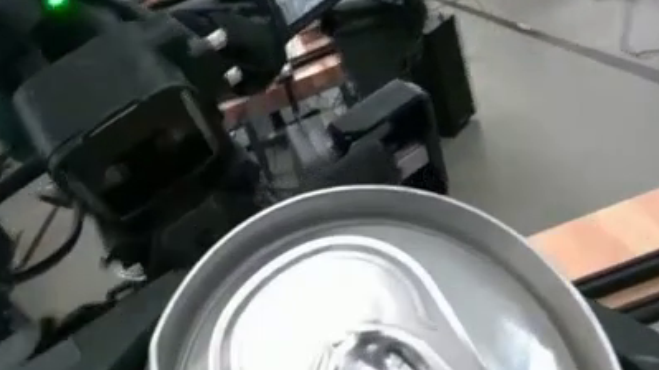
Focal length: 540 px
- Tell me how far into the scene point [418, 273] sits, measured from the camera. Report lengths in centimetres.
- 8.2 cm
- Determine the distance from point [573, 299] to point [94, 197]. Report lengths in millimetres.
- 139 mm
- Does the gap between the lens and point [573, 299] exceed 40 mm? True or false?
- true
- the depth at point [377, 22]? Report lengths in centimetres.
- 48.8 cm
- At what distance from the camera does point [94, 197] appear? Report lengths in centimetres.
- 16.5 cm
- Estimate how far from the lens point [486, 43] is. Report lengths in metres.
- 3.387 m
